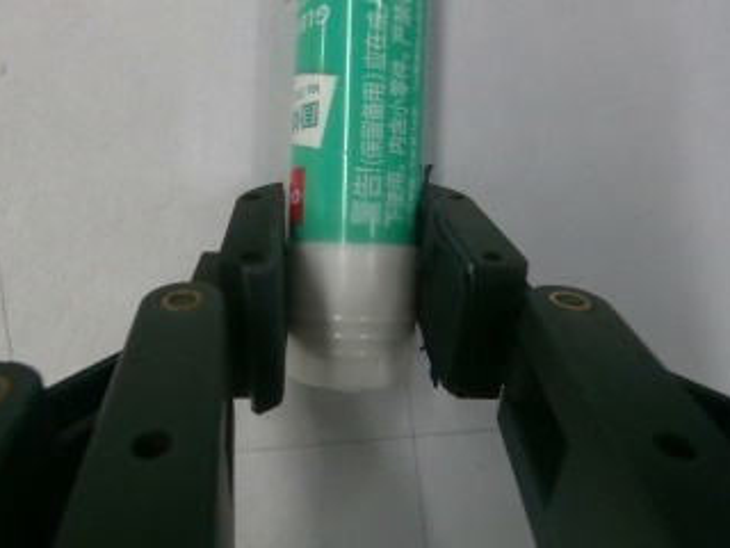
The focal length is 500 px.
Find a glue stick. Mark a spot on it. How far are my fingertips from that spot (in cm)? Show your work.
Where the fingertips would meet: pixel (336, 252), depth: about 10.8 cm
Glue stick: pixel (359, 55), depth: about 8.4 cm
Forward = object depth - fingertip depth = 8.4 - 10.8 = -2.4 cm
Right of the fingertips: about 0.3 cm
Down from the fingertips: about -3.3 cm
Distance = sqrt(forward^2 + right^2 + down^2) = sqrt((-2.4)^2 + 0.3^2 + (-3.3)^2) = 4.1 cm
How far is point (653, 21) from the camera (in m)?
0.10
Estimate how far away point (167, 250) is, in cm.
11.5
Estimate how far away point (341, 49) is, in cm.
8.5
